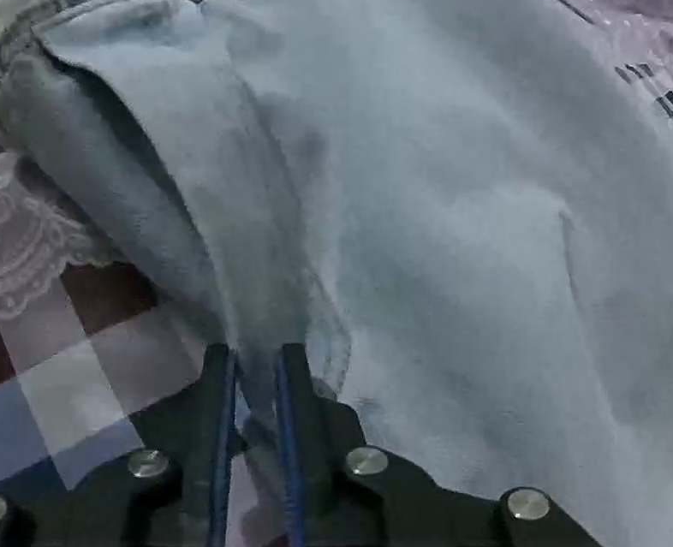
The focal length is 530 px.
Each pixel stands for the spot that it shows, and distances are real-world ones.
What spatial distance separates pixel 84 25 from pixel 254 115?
2.33 inches

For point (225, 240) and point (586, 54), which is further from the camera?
point (586, 54)

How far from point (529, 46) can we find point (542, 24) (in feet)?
0.035

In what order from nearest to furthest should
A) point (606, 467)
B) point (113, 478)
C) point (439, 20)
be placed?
point (113, 478) → point (606, 467) → point (439, 20)

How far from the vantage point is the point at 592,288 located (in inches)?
5.39

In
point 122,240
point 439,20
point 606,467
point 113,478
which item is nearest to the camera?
point 113,478

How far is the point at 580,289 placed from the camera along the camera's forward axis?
0.136 m

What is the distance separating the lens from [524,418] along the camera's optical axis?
0.120m

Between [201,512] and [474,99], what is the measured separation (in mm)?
142

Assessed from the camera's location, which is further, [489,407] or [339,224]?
[339,224]

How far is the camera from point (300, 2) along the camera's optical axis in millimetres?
181

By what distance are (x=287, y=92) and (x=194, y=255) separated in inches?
2.54

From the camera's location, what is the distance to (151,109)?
12.3 centimetres

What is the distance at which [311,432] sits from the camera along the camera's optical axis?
0.091m

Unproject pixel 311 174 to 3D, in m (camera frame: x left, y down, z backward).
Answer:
(0.007, -0.029, -0.151)

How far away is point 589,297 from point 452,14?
0.357ft

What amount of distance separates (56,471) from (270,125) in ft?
0.379

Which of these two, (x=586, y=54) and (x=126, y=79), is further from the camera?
(x=586, y=54)

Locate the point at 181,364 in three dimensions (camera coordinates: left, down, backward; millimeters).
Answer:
(42, 26, -141)

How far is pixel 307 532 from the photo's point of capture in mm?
69

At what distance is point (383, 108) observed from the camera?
15.8 centimetres

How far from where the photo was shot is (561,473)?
11.3 cm

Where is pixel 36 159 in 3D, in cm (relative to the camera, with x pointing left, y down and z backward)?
(9.1, -3.4, -13.9)
